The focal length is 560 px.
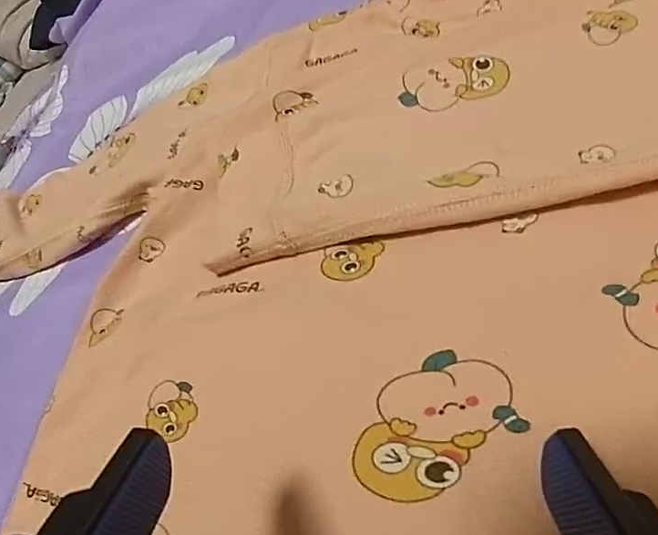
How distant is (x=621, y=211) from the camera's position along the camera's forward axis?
0.153 m

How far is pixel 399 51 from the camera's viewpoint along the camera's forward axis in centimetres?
26.9

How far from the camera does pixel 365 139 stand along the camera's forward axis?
23.2 centimetres

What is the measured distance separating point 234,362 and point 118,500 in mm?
103

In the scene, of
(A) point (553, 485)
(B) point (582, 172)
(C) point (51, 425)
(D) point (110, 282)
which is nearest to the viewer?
(A) point (553, 485)

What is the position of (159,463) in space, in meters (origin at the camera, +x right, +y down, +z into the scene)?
(-0.036, 0.041, 0.108)

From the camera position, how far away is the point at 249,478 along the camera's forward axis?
159 millimetres

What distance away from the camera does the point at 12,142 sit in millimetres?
598

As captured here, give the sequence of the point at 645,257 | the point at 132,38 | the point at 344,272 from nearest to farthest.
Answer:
1. the point at 645,257
2. the point at 344,272
3. the point at 132,38

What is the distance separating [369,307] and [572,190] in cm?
7.5

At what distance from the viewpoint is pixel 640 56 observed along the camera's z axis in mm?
187

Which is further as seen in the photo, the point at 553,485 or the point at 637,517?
the point at 553,485

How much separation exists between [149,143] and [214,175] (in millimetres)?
102

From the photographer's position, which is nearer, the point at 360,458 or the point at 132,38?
the point at 360,458

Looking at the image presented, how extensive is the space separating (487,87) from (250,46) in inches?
8.64

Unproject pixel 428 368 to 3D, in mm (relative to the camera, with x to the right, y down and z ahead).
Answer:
(28, 28, 154)

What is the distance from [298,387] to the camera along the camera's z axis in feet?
0.561

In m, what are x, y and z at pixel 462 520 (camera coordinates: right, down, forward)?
(0.032, 0.061, 0.122)

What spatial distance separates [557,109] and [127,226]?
230 mm

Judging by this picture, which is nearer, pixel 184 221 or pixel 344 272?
pixel 344 272

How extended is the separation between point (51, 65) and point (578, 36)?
819 mm

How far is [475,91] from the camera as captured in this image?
220 mm

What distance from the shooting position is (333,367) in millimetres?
170
